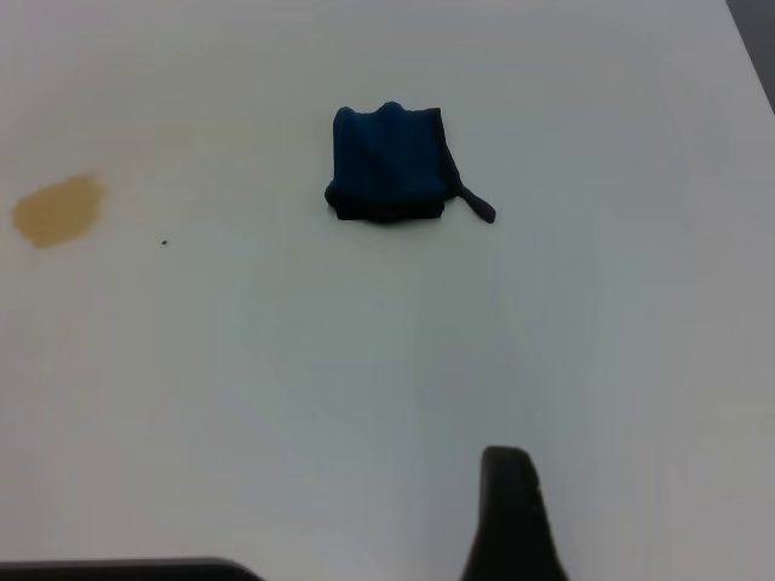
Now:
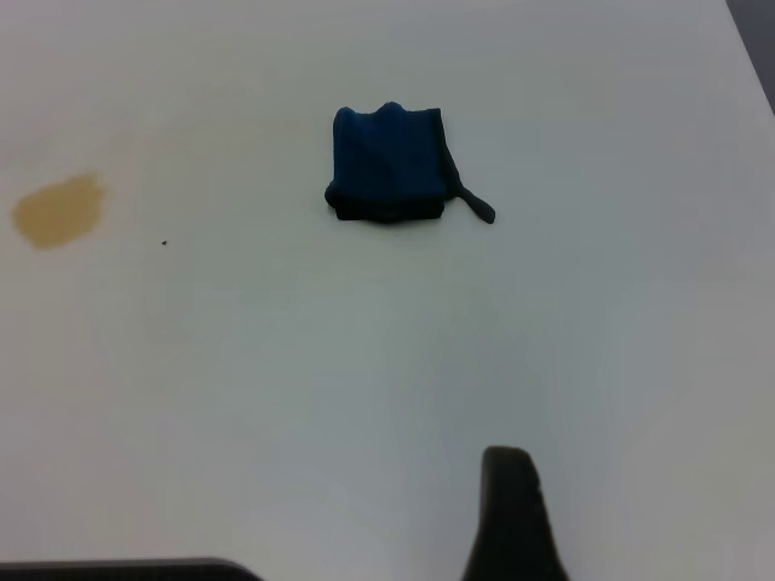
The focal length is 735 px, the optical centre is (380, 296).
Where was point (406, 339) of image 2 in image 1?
[406, 339]
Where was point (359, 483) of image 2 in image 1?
[358, 483]
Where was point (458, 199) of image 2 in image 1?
[458, 198]
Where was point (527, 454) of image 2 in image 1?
[526, 454]
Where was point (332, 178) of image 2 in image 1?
[332, 178]
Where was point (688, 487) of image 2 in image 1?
[689, 486]
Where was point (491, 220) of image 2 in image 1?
[491, 220]
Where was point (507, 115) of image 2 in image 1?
[507, 115]
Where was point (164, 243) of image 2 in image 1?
[163, 243]
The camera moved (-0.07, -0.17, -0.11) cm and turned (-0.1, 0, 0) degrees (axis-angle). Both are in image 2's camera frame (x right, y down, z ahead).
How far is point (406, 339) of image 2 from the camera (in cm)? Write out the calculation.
Match in image 1: (406, 339)
Lens distortion: small
Corrected for the turn = (406, 339) rotated by (0.1, 0, 0) degrees = (406, 338)
Parallax in y = 338 - 339 = -1 px, too small to triangulate
Estimated depth ≈ 53.1 cm
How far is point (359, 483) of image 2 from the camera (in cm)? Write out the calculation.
Match in image 1: (358, 483)
Lens distortion: small
Corrected for the turn = (358, 483) rotated by (0.1, 0, 0) degrees = (358, 482)
Parallax in x = 358 - 359 = -1 px, too small to triangulate
Estimated depth ≈ 47.6 cm
